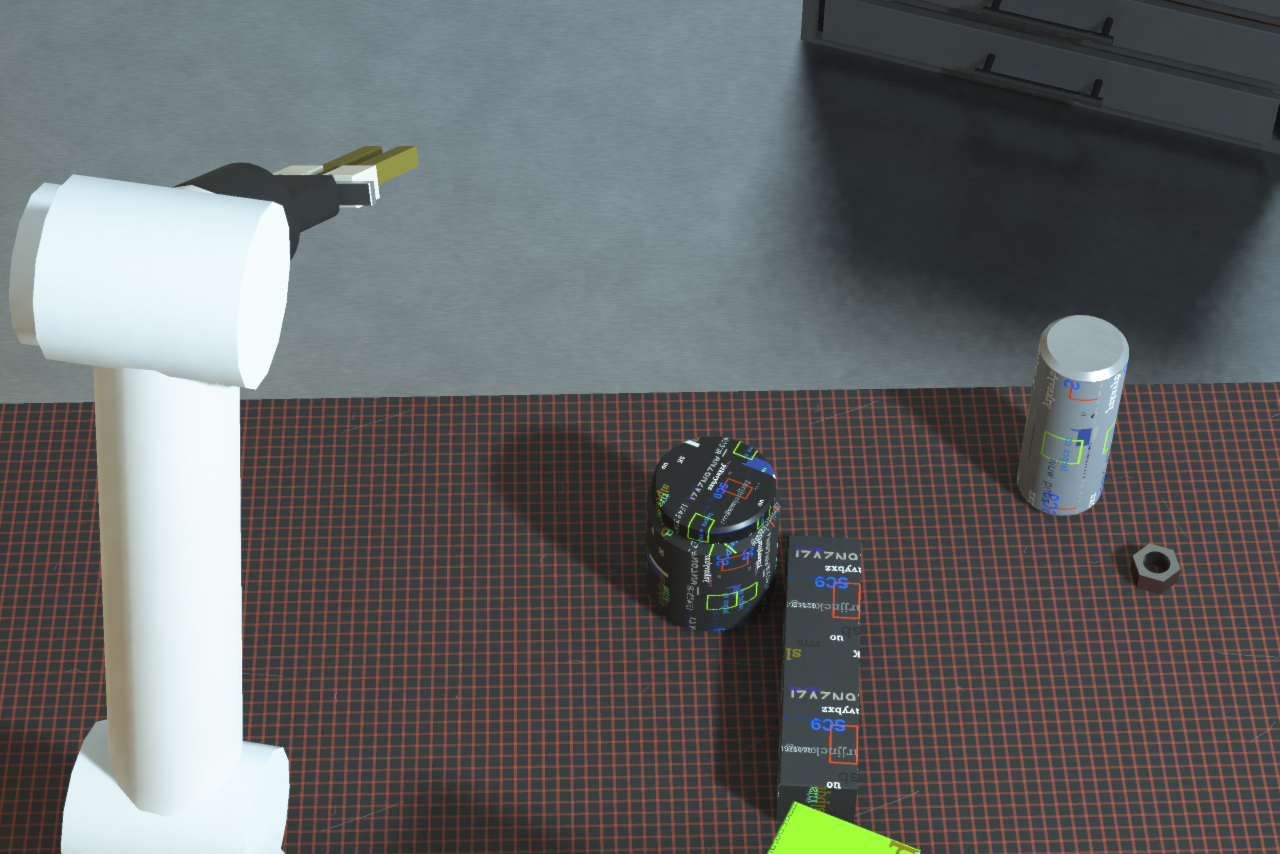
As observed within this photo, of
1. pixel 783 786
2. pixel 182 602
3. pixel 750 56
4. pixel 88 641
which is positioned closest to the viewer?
pixel 182 602

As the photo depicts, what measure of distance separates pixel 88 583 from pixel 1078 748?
1.973 feet

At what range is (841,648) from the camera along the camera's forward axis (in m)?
1.696

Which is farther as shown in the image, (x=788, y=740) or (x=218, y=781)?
(x=788, y=740)

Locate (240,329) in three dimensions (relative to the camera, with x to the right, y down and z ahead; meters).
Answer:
(-0.180, -0.044, 1.313)

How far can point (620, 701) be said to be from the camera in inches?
67.65

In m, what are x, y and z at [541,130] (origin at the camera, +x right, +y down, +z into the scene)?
(-0.101, -0.304, 2.995)

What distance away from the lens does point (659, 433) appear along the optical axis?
185.2 cm

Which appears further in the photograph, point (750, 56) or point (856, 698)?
point (750, 56)

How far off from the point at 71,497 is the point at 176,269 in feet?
1.770

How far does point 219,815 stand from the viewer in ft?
4.833

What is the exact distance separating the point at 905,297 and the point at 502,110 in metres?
0.478

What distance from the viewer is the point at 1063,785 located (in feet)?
5.520

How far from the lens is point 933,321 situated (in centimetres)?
282.7

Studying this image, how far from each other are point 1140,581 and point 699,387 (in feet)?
3.413

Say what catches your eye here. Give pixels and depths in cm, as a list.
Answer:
- box [820,677]: 168.3 cm
- jar [712,533]: 167.7 cm

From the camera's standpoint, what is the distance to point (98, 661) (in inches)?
68.29

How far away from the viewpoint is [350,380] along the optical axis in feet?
9.099
